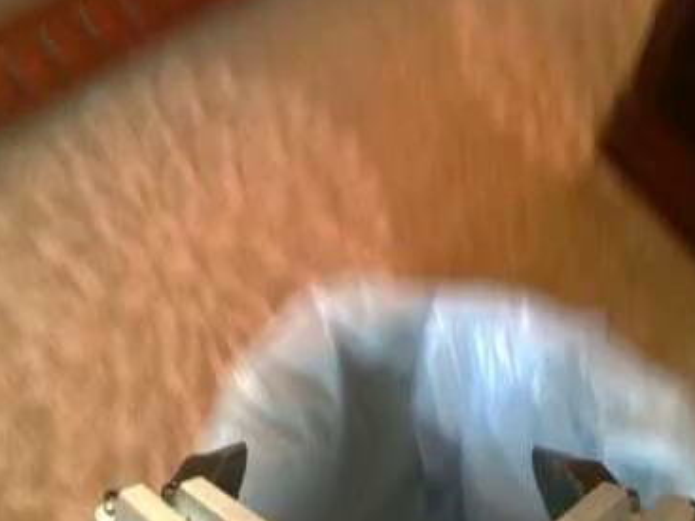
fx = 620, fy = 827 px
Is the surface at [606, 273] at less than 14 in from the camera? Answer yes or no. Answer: no
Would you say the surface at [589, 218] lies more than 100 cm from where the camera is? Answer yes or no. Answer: no
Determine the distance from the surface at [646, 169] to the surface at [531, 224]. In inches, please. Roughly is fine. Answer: 5 in
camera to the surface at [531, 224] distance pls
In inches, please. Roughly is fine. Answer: 29 in
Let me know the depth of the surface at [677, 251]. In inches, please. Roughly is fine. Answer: 27 in
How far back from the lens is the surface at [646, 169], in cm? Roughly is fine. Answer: 69 cm
